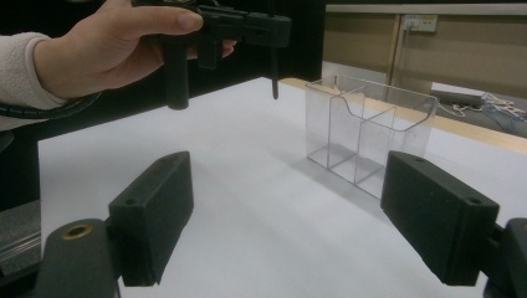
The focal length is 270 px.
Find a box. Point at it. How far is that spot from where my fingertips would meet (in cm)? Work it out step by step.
Where the fingertips would meet: pixel (284, 169), depth ≈ 11.2 cm
Box: pixel (366, 124), depth ≈ 26.7 cm
Forward = object depth - fingertip depth = 26.7 - 11.2 = 15.5 cm
Right of the fingertips ≈ 9.4 cm
Down from the fingertips ≈ -3.3 cm
Straight-line distance = √(forward² + right² + down²) = √(15.5² + 9.4² + (-3.3)²) = 18.4 cm
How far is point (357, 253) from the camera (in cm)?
23.6
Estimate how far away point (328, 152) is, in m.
0.328
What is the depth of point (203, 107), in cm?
54.7
